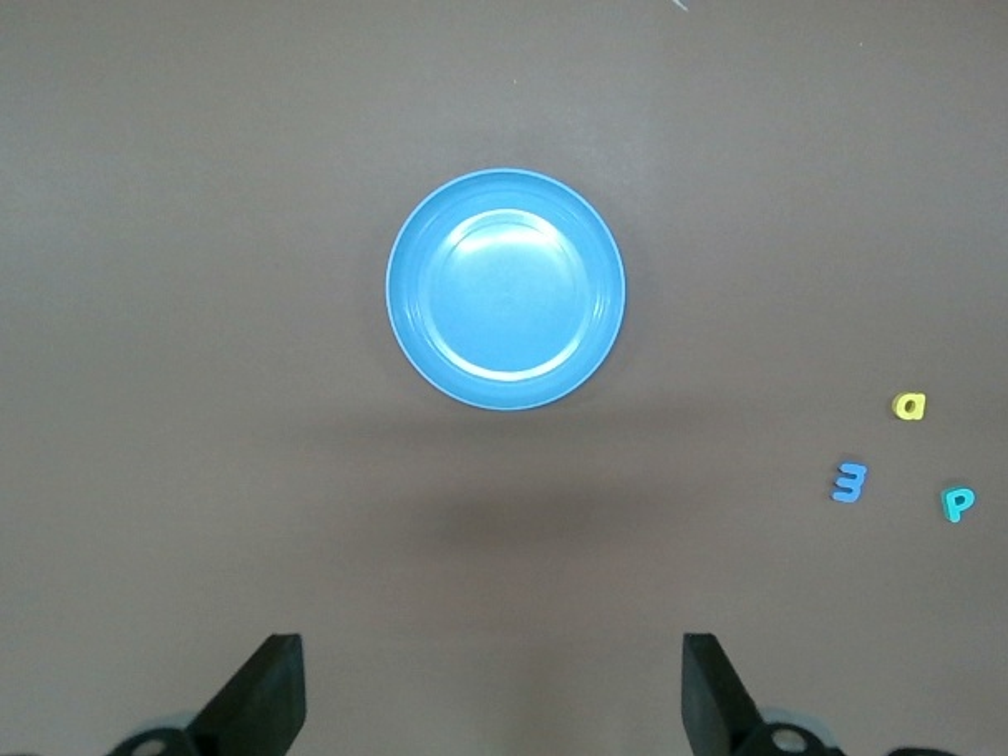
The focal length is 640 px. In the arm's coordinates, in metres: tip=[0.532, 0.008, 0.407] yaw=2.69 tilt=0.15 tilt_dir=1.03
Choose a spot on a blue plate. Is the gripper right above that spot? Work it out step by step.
Blue plate: pixel (508, 285)
Spot straight below the gripper: (528, 368)
Gap right in the picture ≈ -0.016 m
Gap up in the picture ≈ 0.071 m
Picture right, in the arm's axes = (cos(yaw), sin(yaw)) = (cos(2.69), sin(2.69)) = (-0.900, 0.436)
Picture up, in the arm's axes = (-sin(yaw), cos(yaw)) = (-0.436, -0.900)
Move = gap right × picture right + gap up × picture up = -0.016 × (-0.900, 0.436) + 0.071 × (-0.436, -0.900) = (-0.017, -0.071) m
Goal = tip + move = (0.532, 0.008) + (-0.017, -0.071) = (0.515, -0.063) m
Distance to move = √((-0.017)² + (-0.071)²) = 0.073 m
Lined up (within 0.02 m)? 0.073 ≥ 0.02, so no
